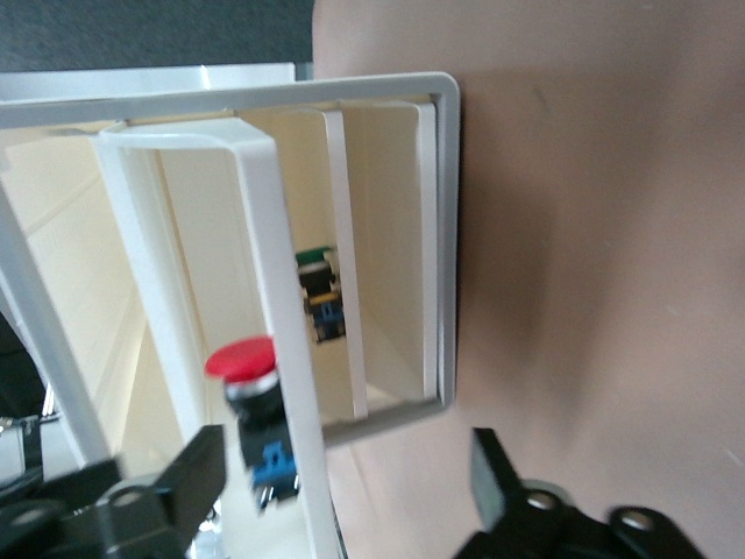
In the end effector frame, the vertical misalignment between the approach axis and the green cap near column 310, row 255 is 6.7 cm up.
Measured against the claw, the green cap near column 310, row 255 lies left.
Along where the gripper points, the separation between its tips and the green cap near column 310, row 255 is 21.4 cm.
